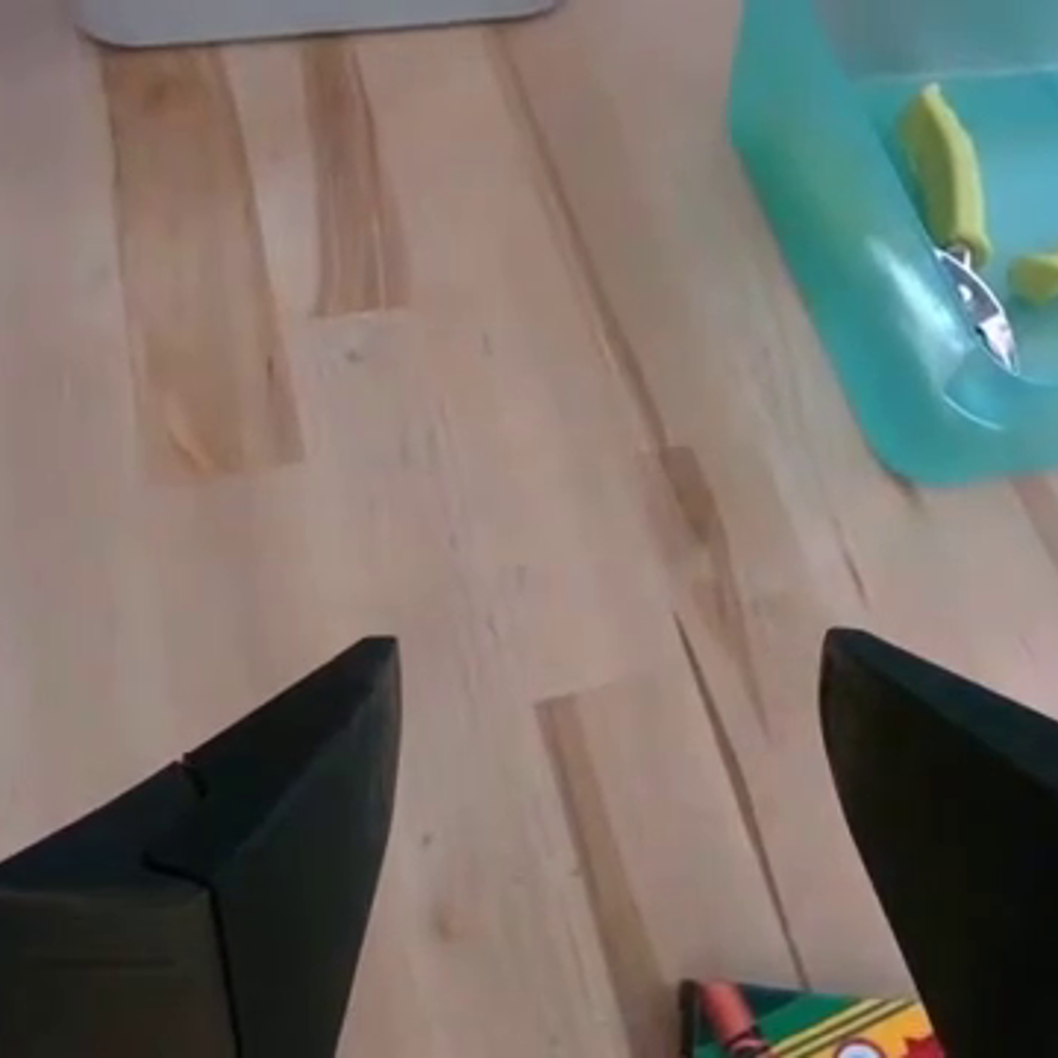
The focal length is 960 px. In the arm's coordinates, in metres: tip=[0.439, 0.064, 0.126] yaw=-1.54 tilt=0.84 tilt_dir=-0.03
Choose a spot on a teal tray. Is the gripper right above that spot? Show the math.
Teal tray: at (868, 383)
Where the gripper would land: (542, 861)
Offset right in the image ~ 0.096 m
Offset up in the image ~ 0.133 m
Image right, in the arm's axes = (cos(yaw), sin(yaw)) = (cos(-1.54), sin(-1.54)) = (0.031, -1.000)
Image up, in the arm's axes = (-sin(yaw), cos(yaw)) = (1.000, 0.031)
Move = offset right * image right + offset up * image up = 0.096 * (0.031, -1.000) + 0.133 * (1.000, 0.031) = (0.136, -0.092) m
Target = tip + move = (0.439, 0.064) + (0.136, -0.092) = (0.575, -0.028) m
Length of the move = sqrt(0.136**2 + (-0.092)**2) = 0.164 m
Lined up (within 0.02 m)? 0.164 >= 0.02, so no
